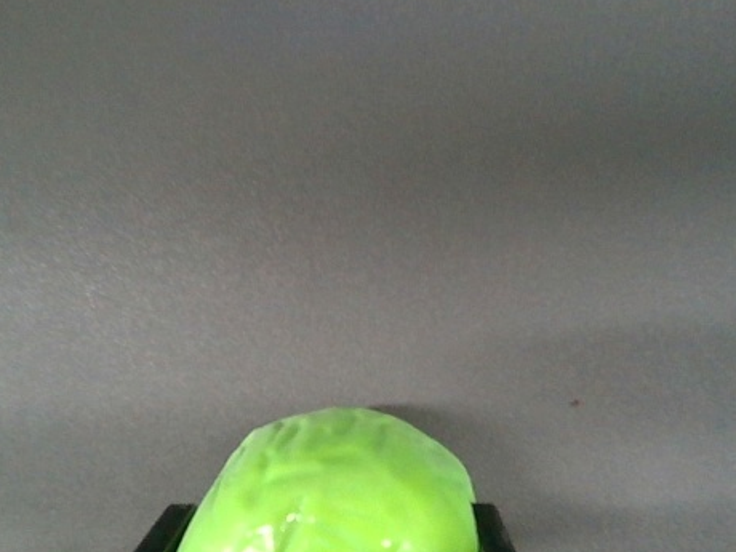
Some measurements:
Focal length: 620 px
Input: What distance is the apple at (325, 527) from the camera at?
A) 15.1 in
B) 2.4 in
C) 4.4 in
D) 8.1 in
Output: C
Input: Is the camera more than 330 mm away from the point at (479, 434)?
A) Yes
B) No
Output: B
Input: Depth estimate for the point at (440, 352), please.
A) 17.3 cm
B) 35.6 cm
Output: A
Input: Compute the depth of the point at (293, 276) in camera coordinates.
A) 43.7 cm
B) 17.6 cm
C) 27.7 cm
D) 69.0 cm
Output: B
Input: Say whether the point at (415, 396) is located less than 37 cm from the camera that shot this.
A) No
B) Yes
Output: B
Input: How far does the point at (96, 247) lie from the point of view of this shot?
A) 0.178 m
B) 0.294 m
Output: A
